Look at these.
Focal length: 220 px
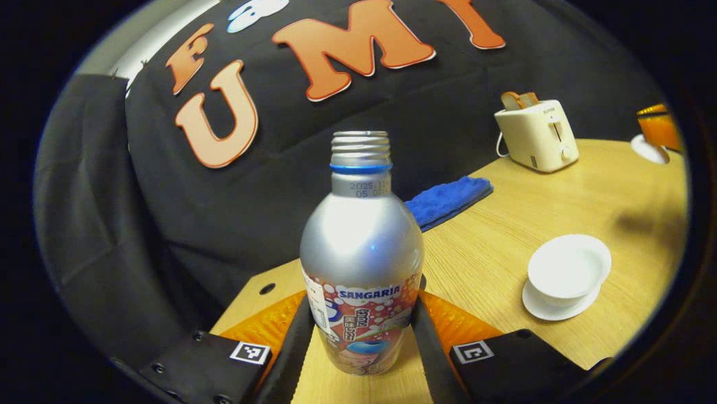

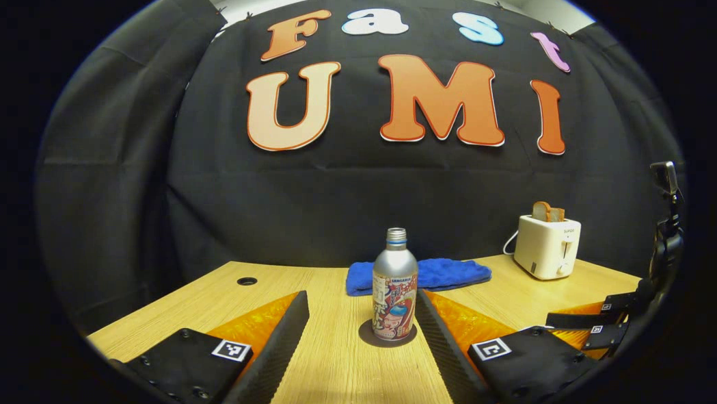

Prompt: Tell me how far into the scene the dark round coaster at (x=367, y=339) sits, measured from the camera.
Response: Roughly 10.7 in from the viewpoint.

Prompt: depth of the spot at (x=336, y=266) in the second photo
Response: The camera is 23.4 in from the spot at (x=336, y=266) in the second photo.

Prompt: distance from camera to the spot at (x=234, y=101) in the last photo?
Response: 21.2 in.

